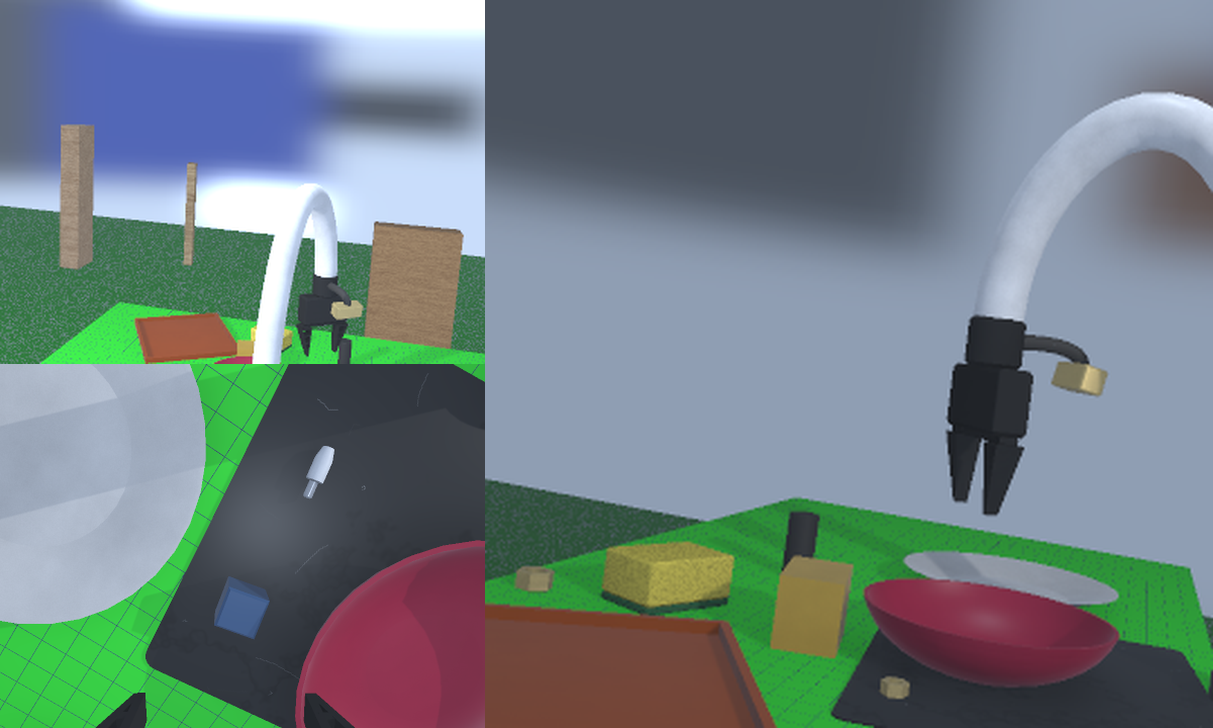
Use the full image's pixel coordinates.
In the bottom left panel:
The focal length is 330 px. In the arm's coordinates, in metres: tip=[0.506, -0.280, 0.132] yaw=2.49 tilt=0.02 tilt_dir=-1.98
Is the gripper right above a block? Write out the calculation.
Block: at (240, 608)
Going straight down, the gripper lands at: (224, 625)
Gap right in the picture ≈ 0.009 m
Gap up in the picture ≈ 0.011 m
Picture right, in the arm's axes = (cos(yaw), sin(yaw)) = (cos(2.49), sin(2.49)) = (-0.795, 0.606)
Picture up, in the arm's axes = (-sin(yaw), cos(yaw)) = (-0.606, -0.795)
Move = gap right * picture right + gap up * picture up = 0.009 * (-0.795, 0.606) + 0.011 * (-0.606, -0.795) = (-0.014, -0.003) m
Target = tip + move = (0.506, -0.280) + (-0.014, -0.003) = (0.492, -0.283) m
Length of the move = sqrt((-0.014)^2 + (-0.003)^2) = 0.014 m
Lined up (within 0.02 m)? 0.014 < 0.02, so yes
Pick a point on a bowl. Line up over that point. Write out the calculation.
Bowl: at (437, 642)
Going straight down, the gripper lands at: (224, 625)
Gap right in the picture ≈ 0.140 m
Gap up in the picture ≈ -0.020 m
Picture right, in the arm's axes = (cos(yaw), sin(yaw)) = (cos(2.49), sin(2.49)) = (-0.795, 0.606)
Picture up, in the arm's axes = (-sin(yaw), cos(yaw)) = (-0.606, -0.795)
Move = gap right * picture right + gap up * picture up = 0.140 * (-0.795, 0.606) + (-0.020) * (-0.606, -0.795) = (-0.099, 0.101) m
Target = tip + move = (0.506, -0.280) + (-0.099, 0.101) = (0.407, -0.179) m
Length of the move = sqrt((-0.099)^2 + 0.101^2) = 0.141 m
Lined up before moving (within 0.02 m)? 0.141 >= 0.02, so no
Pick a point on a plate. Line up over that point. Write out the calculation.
Plate: at (43, 482)
Going straight down, the gripper lands at: (224, 625)
Gap right in the picture ≈ -0.112 m
Gap up in the picture ≈ 0.084 m
Picture right, in the arm's axes = (cos(yaw), sin(yaw)) = (cos(2.49), sin(2.49)) = (-0.795, 0.606)
Picture up, in the arm's axes = (-sin(yaw), cos(yaw)) = (-0.606, -0.795)
Move = gap right * picture right + gap up * picture up = -0.112 * (-0.795, 0.606) + 0.084 * (-0.606, -0.795) = (0.038, -0.135) m
Target = tip + move = (0.506, -0.280) + (0.038, -0.135) = (0.544, -0.415) m
Length of the move = sqrt(0.038^2 + (-0.135)^2) = 0.140 m
Lined up before moving (within 0.02 m)? 0.140 >= 0.02, so no
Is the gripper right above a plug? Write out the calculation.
Plug: at (319, 469)
Going straight down, the gripper lands at: (224, 625)
Gap right in the picture ≈ 0.055 m
Gap up in the picture ≈ 0.091 m
Picture right, in the arm's axes = (cos(yaw), sin(yaw)) = (cos(2.49), sin(2.49)) = (-0.795, 0.606)
Picture up, in the arm's axes = (-sin(yaw), cos(yaw)) = (-0.606, -0.795)
Move = gap right * picture right + gap up * picture up = 0.055 * (-0.795, 0.606) + 0.091 * (-0.606, -0.795) = (-0.099, -0.039) m
Target = tip + move = (0.506, -0.280) + (-0.099, -0.039) = (0.407, -0.319) m
Length of the move = sqrt((-0.099)^2 + (-0.039)^2) = 0.106 m
Lined up (within 0.02 m)? 0.106 >= 0.02, so no
